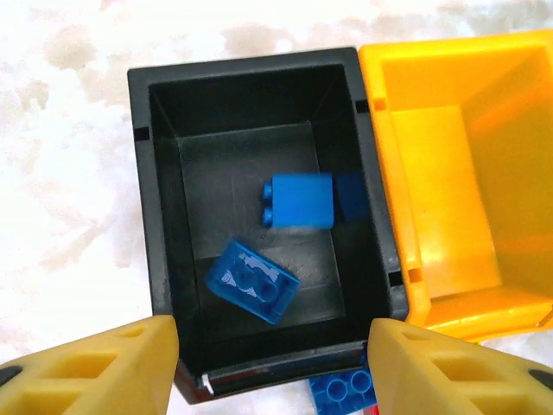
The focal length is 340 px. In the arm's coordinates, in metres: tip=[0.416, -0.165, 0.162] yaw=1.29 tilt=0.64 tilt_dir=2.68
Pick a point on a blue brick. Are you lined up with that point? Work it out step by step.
Blue brick: pixel (340, 393)
Where the gripper would land if it went straight down: (247, 299)
Error right in the picture ≈ 0.059 m
Error up in the picture ≈ -0.058 m
Picture right, in the arm's axes = (cos(yaw), sin(yaw)) = (cos(1.29), sin(1.29)) = (0.277, 0.961)
Picture up, in the arm's axes = (-sin(yaw), cos(yaw)) = (-0.961, 0.277)
Move = error right * picture right + error up * picture up = 0.059 * (0.277, 0.961) + (-0.058) * (-0.961, 0.277) = (0.072, 0.041) m
New position = tip + move = (0.416, -0.165) + (0.072, 0.041) = (0.488, -0.124) m
Length of the move = sqrt(0.072^2 + 0.041^2) = 0.083 m
Lined up (within 0.02 m)? 0.083 >= 0.02, so no
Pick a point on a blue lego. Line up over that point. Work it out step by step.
Blue lego: pixel (243, 277)
Where the gripper would land if it went straight down: (247, 299)
Error right in the picture ≈ -0.003 m
Error up in the picture ≈ 0.014 m
Picture right, in the arm's axes = (cos(yaw), sin(yaw)) = (cos(1.29), sin(1.29)) = (0.277, 0.961)
Picture up, in the arm's axes = (-sin(yaw), cos(yaw)) = (-0.961, 0.277)
Move = error right * picture right + error up * picture up = -0.003 * (0.277, 0.961) + 0.014 * (-0.961, 0.277) = (-0.014, 0.001) m
New position = tip + move = (0.416, -0.165) + (-0.014, 0.001) = (0.402, -0.164) m
Length of the move = sqrt((-0.014)^2 + 0.001^2) = 0.014 m
Lined up already (within 0.02 m)? 0.014 < 0.02, so yes
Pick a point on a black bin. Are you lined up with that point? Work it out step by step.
Black bin: pixel (221, 125)
Where the gripper would land if it went straight down: (247, 299)
Error right in the picture ≈ -0.020 m
Error up in the picture ≈ 0.116 m
Picture right, in the arm's axes = (cos(yaw), sin(yaw)) = (cos(1.29), sin(1.29)) = (0.277, 0.961)
Picture up, in the arm's axes = (-sin(yaw), cos(yaw)) = (-0.961, 0.277)
Move = error right * picture right + error up * picture up = -0.020 * (0.277, 0.961) + 0.116 * (-0.961, 0.277) = (-0.117, 0.013) m
New position = tip + move = (0.416, -0.165) + (-0.117, 0.013) = (0.299, -0.152) m
Length of the move = sqrt((-0.117)^2 + 0.013^2) = 0.118 m
Lined up (within 0.02 m)? 0.118 >= 0.02, so no
